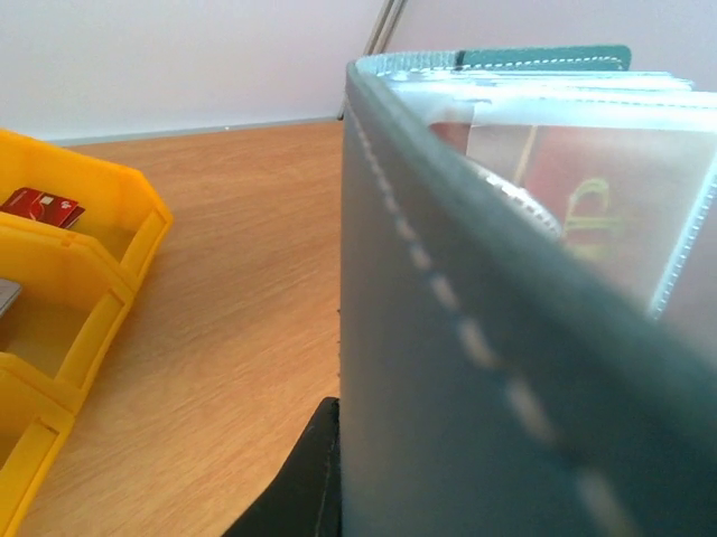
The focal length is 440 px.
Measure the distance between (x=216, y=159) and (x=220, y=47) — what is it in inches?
6.40

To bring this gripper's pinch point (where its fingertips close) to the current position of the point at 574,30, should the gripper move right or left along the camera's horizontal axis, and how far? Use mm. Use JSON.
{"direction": "right", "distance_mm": 325}

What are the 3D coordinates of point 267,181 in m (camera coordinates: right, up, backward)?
(-0.132, 0.126, -0.662)

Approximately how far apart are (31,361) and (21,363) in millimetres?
82

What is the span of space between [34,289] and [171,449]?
0.188 m

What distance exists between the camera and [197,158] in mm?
634

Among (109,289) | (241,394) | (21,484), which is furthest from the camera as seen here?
(241,394)

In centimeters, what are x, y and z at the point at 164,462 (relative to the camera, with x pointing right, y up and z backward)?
(-15.2, -15.7, -34.6)

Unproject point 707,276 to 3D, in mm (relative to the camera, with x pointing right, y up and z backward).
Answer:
(506, -17, -623)

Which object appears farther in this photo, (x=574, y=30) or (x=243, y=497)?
(x=574, y=30)

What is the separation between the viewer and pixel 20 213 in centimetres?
42.6

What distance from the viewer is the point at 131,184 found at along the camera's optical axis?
45.2 centimetres

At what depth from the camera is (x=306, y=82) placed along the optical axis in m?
0.808

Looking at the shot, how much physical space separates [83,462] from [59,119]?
0.440 meters

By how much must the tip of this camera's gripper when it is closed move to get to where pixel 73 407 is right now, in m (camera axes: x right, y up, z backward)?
(-0.206, -0.070, -0.222)

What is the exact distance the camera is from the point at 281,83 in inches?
30.28

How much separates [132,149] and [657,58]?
72.3 centimetres

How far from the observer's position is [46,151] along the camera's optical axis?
0.427 metres

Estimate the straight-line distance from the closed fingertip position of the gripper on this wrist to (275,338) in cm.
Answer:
38.7

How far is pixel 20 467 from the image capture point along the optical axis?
10.83 inches

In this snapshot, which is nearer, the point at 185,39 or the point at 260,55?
the point at 185,39

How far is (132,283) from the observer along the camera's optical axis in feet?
1.326

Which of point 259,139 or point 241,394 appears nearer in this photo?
point 241,394

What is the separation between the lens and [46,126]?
548mm

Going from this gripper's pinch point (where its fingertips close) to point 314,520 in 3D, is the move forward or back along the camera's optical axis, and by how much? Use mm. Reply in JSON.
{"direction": "back", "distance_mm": 42}

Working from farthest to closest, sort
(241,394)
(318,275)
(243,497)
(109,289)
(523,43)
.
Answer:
(523,43) > (318,275) > (241,394) > (109,289) > (243,497)

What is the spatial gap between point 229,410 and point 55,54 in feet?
1.485
